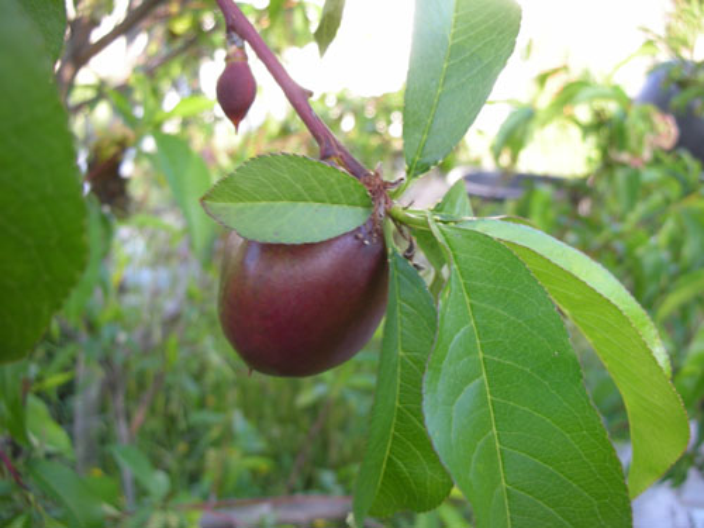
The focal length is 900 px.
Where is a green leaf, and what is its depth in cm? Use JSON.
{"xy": [610, 344], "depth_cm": 22.3}
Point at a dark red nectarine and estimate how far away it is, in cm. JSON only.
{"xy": [303, 300], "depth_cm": 23.7}
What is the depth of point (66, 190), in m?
0.149
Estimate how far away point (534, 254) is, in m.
0.221
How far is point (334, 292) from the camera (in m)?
0.238
